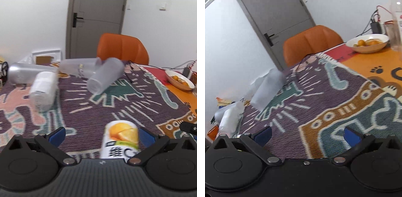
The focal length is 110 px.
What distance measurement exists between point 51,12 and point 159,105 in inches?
65.74

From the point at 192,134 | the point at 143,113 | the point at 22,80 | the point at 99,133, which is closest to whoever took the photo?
the point at 192,134

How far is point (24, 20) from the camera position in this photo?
102.8 cm

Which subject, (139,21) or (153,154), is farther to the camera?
(139,21)

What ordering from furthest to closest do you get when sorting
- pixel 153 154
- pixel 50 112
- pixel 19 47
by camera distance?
pixel 19 47 > pixel 50 112 > pixel 153 154

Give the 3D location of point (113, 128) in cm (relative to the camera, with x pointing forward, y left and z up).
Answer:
(16.9, -2.3, -4.6)

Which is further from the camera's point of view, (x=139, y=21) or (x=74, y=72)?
(x=139, y=21)

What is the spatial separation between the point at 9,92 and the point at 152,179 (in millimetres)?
422

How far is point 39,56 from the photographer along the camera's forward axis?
139.2cm

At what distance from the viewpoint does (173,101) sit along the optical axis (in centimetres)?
33.8

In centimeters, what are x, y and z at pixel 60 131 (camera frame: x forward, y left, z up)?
(12.1, 4.3, -3.8)

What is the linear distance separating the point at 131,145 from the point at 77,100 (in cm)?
20.0

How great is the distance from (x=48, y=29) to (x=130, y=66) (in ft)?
4.554

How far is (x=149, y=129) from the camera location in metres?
0.241

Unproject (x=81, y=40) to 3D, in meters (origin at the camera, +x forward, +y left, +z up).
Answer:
(1.498, 0.259, 0.855)

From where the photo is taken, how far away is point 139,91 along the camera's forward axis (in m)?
0.374

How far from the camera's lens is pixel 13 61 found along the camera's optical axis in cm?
130.7

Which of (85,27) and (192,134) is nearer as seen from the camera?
(192,134)

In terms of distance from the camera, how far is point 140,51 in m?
0.840

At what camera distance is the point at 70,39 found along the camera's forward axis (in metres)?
1.437

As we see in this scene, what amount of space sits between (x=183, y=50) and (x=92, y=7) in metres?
1.315

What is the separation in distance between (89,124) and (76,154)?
0.078 meters

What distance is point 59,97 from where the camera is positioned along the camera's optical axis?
0.306 metres
